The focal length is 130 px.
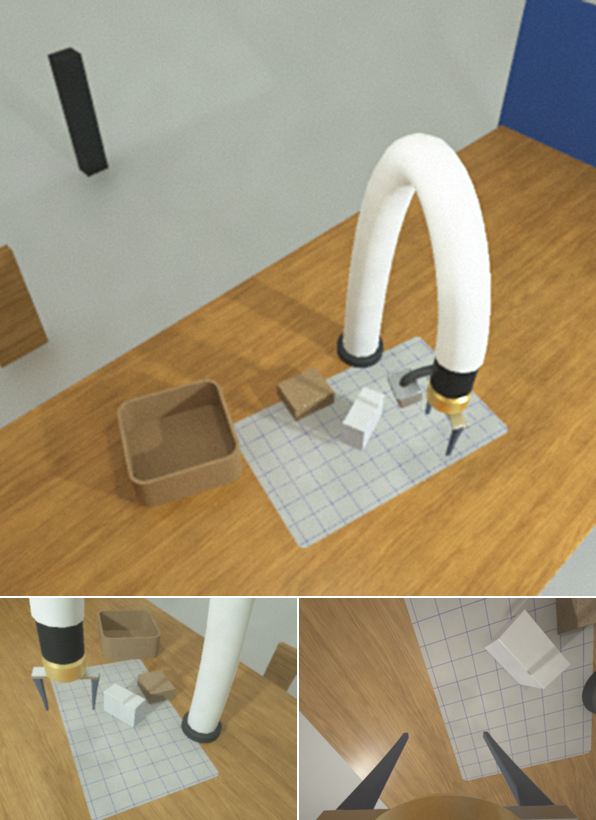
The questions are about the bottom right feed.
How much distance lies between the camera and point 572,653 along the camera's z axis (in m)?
0.207

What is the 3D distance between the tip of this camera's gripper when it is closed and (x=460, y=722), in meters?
0.110

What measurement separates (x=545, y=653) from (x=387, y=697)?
0.237 meters

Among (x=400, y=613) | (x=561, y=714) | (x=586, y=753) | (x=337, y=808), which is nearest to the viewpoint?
(x=337, y=808)

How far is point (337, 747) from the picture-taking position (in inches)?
10.16

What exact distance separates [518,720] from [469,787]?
0.581 ft

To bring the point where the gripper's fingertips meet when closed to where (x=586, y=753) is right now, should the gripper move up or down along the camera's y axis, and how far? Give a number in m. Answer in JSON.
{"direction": "down", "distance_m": 0.062}

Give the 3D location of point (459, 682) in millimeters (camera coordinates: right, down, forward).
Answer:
(21, -45, 220)

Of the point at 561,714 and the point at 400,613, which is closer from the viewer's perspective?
the point at 400,613

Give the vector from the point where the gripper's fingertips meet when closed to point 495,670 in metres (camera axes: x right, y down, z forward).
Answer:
(0.080, -0.090, 0.081)

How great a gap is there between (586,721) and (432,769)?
305 millimetres

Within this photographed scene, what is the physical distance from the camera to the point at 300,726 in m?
1.070

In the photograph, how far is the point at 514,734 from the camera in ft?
0.812

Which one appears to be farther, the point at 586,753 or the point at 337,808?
the point at 586,753

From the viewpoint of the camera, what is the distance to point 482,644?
20.4 cm

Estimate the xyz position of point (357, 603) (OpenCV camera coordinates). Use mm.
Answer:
(-131, -153, 189)

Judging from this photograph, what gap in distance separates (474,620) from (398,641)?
119 mm

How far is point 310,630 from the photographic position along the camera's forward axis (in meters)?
0.199

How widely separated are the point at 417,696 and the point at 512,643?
15.7 centimetres

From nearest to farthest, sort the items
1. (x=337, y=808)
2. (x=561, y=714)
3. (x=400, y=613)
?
(x=337, y=808)
(x=400, y=613)
(x=561, y=714)

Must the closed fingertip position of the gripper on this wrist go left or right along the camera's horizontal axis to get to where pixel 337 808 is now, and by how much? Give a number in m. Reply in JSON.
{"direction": "left", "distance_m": 0.049}

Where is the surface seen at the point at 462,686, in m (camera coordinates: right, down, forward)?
(0.026, -0.038, 0.222)

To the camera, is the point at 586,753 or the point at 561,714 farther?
the point at 586,753

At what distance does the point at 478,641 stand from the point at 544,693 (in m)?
0.145

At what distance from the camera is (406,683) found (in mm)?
222

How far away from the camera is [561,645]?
0.668 feet

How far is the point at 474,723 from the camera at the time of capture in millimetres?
241
